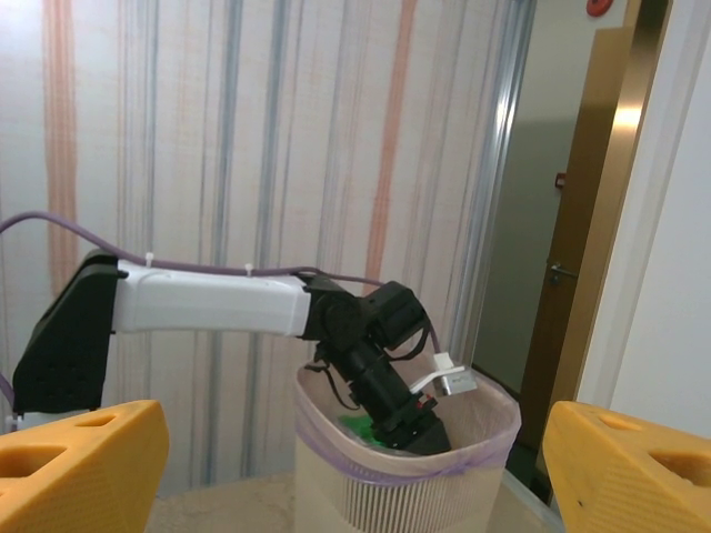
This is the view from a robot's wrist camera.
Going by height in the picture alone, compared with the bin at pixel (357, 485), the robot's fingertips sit higher.
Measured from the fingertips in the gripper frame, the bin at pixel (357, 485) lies 0.1 cm right, 32.8 cm down and 22.5 cm forward.
